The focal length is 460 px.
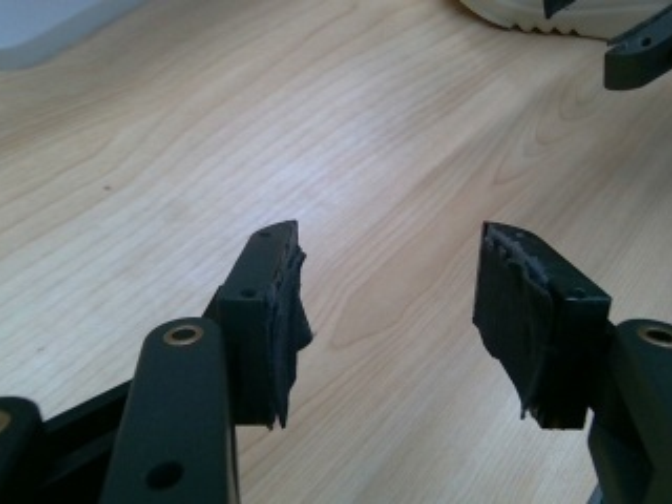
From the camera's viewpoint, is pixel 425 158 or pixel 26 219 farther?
pixel 425 158

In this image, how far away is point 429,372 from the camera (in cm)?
19.5

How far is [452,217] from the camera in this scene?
22.7 centimetres

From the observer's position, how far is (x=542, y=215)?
244mm

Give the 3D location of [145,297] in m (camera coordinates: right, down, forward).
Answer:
(-0.073, 0.017, 0.176)

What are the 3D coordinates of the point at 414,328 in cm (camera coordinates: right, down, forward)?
(3.5, 3.4, 20.1)

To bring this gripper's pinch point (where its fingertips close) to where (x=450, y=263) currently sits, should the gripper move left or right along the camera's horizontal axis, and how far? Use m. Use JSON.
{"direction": "right", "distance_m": 0.043}

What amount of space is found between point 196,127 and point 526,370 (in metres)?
0.177

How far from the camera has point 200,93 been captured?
0.701 feet

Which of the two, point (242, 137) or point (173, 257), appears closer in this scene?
point (173, 257)

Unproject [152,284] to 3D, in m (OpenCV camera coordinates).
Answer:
(-0.072, 0.013, 0.178)

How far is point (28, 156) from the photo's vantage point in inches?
7.20

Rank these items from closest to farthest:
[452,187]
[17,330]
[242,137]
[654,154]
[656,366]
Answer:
1. [656,366]
2. [17,330]
3. [242,137]
4. [452,187]
5. [654,154]

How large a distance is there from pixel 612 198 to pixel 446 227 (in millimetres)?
116

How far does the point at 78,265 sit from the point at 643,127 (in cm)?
33.5

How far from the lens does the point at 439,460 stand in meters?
0.184

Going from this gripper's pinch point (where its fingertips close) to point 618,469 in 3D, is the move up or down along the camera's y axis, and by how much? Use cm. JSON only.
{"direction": "down", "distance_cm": 2.5}

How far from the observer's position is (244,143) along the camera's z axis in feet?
0.690

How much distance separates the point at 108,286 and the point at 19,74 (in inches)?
4.06

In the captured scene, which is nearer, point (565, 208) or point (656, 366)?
point (656, 366)

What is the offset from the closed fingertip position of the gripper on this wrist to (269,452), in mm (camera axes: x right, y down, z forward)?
(-37, 68, 56)

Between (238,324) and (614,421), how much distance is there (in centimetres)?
6.1

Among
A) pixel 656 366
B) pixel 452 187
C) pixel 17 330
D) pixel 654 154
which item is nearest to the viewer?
pixel 656 366

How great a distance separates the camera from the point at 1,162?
179 millimetres

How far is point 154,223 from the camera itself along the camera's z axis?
7.35 inches

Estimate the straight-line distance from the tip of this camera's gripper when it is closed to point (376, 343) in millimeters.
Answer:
88
